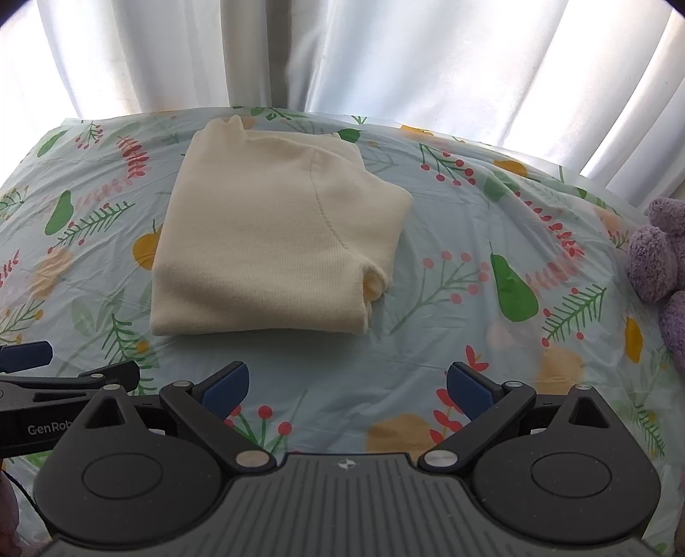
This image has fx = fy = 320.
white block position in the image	not visible
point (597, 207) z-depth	38.5 cm
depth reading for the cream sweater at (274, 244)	25.6 cm
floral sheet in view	yes
